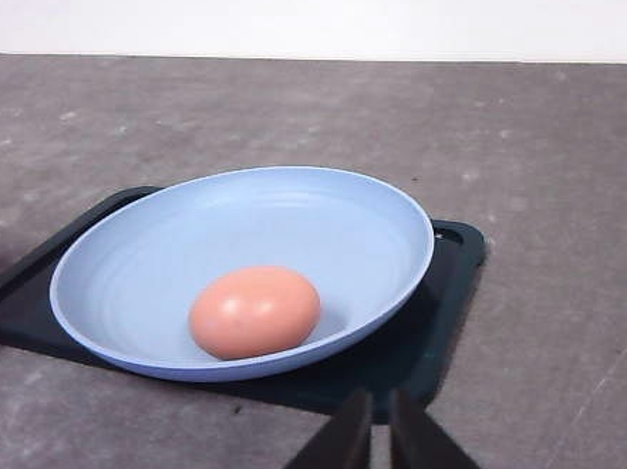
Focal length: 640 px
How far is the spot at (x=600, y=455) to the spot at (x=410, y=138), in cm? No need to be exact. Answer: 34 centimetres
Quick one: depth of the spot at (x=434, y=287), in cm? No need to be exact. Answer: 35 centimetres
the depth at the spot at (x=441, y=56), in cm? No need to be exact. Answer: 73 centimetres
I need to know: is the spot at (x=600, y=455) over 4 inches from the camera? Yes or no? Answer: yes
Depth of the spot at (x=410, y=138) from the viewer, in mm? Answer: 544 millimetres
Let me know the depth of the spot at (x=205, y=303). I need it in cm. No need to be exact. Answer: 30 centimetres
